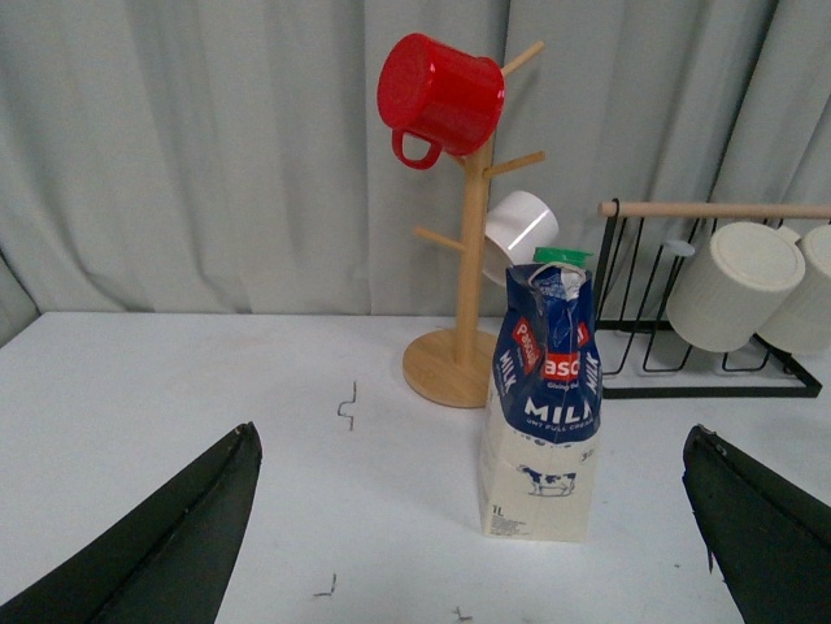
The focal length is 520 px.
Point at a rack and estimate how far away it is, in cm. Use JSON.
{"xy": [644, 334], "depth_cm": 60.1}
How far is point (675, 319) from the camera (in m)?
0.49
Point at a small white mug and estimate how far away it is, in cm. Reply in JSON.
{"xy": [734, 285], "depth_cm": 41.9}
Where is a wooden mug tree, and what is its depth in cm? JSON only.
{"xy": [448, 360], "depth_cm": 53.5}
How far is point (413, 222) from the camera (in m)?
0.54
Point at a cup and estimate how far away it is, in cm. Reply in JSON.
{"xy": [439, 94], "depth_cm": 35.2}
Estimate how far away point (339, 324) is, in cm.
61.6
